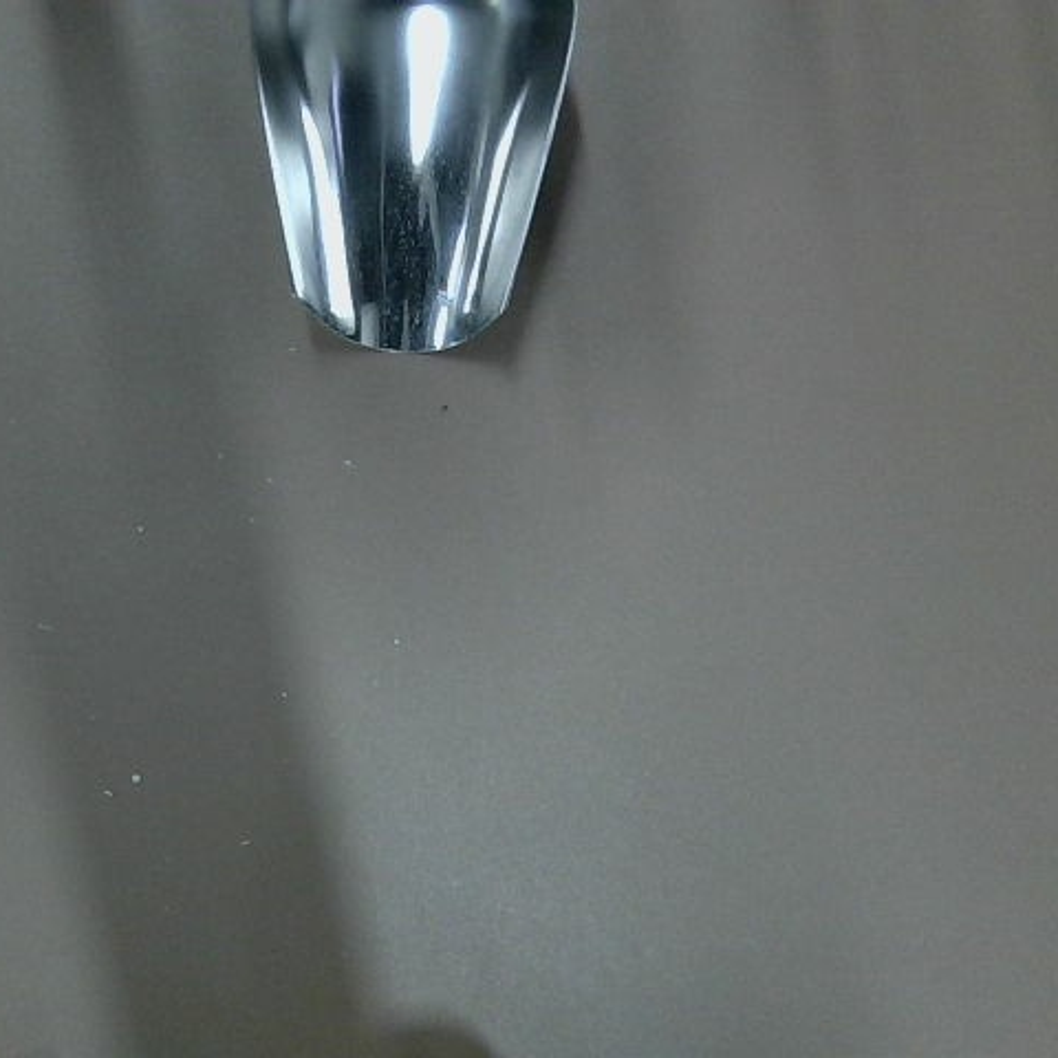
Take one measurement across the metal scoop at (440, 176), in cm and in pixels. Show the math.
Physical span ≈ 8.4 cm
Edges: (274, 176), (543, 176)
Span in pixels = 543 - 274 = 269 px
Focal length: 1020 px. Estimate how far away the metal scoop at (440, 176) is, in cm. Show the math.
Distance = focal length × physical span / span in pixels = 1020 × 8.4 / 269 = 31.9 cm
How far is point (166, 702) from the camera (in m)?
0.355
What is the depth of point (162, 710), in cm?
35.5
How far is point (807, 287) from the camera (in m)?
0.345
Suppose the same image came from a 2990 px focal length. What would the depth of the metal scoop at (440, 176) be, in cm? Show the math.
Distance = focal length × physical span / span in pixels = 2990 × 8.4 / 269 = 93.4 cm
